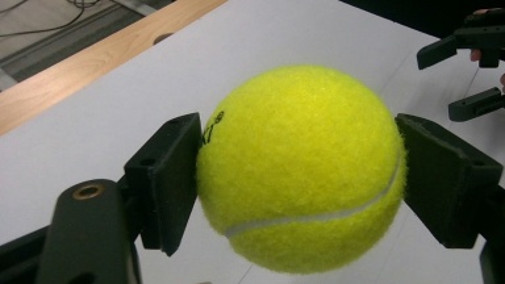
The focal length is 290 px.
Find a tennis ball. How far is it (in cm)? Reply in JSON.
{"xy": [303, 170], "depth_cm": 7.9}
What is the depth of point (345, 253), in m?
0.09
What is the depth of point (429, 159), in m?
0.09
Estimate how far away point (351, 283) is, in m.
0.24
